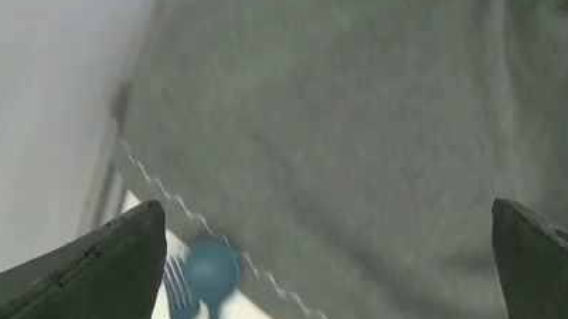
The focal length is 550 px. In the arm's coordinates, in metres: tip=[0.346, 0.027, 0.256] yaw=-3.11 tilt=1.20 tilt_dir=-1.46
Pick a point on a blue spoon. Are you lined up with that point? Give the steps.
Blue spoon: pixel (213, 265)
Going straight down, the gripper lands at: (401, 282)
Gap right in the image ≈ -0.126 m
Gap up in the image ≈ 0.013 m
Image right, in the arm's axes = (cos(yaw), sin(yaw)) = (cos(-3.11), sin(-3.11)) = (-1.000, -0.032)
Image up, in the arm's axes = (-sin(yaw), cos(yaw)) = (0.032, -1.000)
Move = gap right × image right + gap up × image up = -0.126 × (-1.000, -0.032) + 0.013 × (0.032, -1.000) = (0.126, -0.009) m
Goal = tip + move = (0.346, 0.027) + (0.126, -0.009) = (0.472, 0.018) m
Length of the move = √(0.126² + (-0.009)²) = 0.126 m
Lined up (within 0.02 m)? 0.126 ≥ 0.02, so no
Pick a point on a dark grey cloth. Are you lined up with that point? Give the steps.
Dark grey cloth: pixel (462, 24)
Going straight down, the gripper lands at: (401, 282)
Gap right in the image ≈ 0.054 m
Gap up in the image ≈ 0.184 m
Image right, in the arm's axes = (cos(yaw), sin(yaw)) = (cos(-3.11), sin(-3.11)) = (-1.000, -0.032)
Image up, in the arm's axes = (-sin(yaw), cos(yaw)) = (0.032, -1.000)
Move = gap right × image right + gap up × image up = 0.054 × (-1.000, -0.032) + 0.184 × (0.032, -1.000) = (-0.048, -0.186) m
Goal = tip + move = (0.346, 0.027) + (-0.048, -0.186) = (0.298, -0.159) m
Length of the move = √((-0.048)² + (-0.186)²) = 0.192 m
Lined up (within 0.02 m)? 0.192 ≥ 0.02, so no
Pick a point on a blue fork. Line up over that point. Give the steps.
Blue fork: pixel (182, 299)
Going straight down, the gripper lands at: (401, 282)
Gap right in the image ≈ -0.156 m
Gap up in the image ≈ -0.009 m
Image right, in the arm's axes = (cos(yaw), sin(yaw)) = (cos(-3.11), sin(-3.11)) = (-1.000, -0.032)
Image up, in the arm's axes = (-sin(yaw), cos(yaw)) = (0.032, -1.000)
Move = gap right × image right + gap up × image up = -0.156 × (-1.000, -0.032) + (-0.009) × (0.032, -1.000) = (0.156, 0.014) m
Goal = tip + move = (0.346, 0.027) + (0.156, 0.014) = (0.502, 0.041) m
Length of the move = √(0.156² + 0.014²) = 0.157 m
Lined up before moving (within 0.02 m)? 0.157 ≥ 0.02, so no
